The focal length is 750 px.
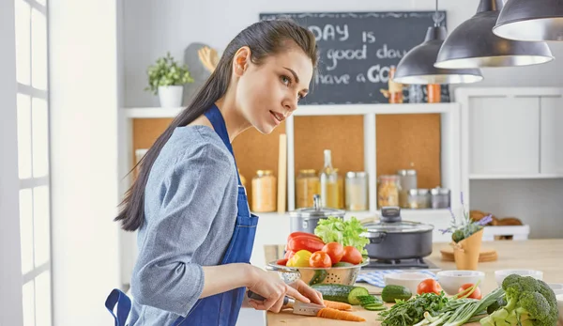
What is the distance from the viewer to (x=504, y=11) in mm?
2076

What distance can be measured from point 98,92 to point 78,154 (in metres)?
0.41

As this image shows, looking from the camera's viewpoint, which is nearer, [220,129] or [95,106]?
[220,129]

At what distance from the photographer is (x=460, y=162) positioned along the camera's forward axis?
5.03m

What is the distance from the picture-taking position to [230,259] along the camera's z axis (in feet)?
5.15

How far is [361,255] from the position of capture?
101 inches

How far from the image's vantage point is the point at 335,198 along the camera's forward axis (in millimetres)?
4977

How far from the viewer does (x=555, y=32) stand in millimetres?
2301

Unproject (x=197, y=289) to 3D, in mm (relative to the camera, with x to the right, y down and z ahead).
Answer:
(-161, 243, 1438)

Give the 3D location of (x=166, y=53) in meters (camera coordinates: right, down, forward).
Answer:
(-0.79, -0.76, 5.16)

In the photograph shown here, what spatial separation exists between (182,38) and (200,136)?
378 cm

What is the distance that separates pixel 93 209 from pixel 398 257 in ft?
7.67

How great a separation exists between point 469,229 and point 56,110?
2.66 metres

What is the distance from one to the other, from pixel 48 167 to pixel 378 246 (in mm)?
2377

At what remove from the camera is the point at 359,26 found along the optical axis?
523cm

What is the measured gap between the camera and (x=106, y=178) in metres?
4.71

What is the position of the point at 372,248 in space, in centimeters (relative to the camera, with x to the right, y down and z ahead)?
(37, 35, 303)

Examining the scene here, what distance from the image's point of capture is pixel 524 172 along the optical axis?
5172 mm

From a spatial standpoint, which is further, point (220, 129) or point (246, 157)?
point (246, 157)

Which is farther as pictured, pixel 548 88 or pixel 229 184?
pixel 548 88

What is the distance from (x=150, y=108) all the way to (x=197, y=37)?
0.64 m
